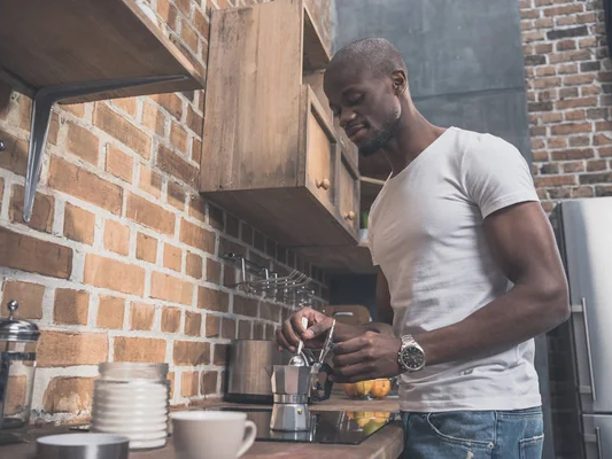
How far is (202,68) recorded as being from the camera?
1820 mm

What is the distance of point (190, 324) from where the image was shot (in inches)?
65.2

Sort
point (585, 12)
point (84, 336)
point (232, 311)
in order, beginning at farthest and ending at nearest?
point (585, 12)
point (232, 311)
point (84, 336)

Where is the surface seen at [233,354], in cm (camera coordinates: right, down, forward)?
(-22, 39, 184)

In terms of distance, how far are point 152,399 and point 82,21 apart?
58 centimetres

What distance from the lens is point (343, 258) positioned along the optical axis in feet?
9.25

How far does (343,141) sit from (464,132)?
1.17 meters

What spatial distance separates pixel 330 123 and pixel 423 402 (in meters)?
1.09

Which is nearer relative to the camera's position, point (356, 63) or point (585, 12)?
point (356, 63)

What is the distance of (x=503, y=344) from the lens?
113cm

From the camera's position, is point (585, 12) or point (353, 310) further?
point (585, 12)

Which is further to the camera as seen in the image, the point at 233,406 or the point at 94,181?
the point at 233,406

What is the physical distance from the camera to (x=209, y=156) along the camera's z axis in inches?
69.8

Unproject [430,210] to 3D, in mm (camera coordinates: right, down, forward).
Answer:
(268, -41, 1274)

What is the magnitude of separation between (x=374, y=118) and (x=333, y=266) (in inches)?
66.4

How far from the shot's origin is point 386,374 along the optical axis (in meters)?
1.14

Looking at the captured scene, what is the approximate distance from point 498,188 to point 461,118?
254cm

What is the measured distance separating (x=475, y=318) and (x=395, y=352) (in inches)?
6.6

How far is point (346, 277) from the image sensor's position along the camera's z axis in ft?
11.2

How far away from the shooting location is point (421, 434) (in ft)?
4.01

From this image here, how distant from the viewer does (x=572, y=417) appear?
9.87 feet

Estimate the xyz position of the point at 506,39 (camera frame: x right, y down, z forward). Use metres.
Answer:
(1.24, -1.17, 3.64)

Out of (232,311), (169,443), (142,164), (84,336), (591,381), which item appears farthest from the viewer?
(591,381)
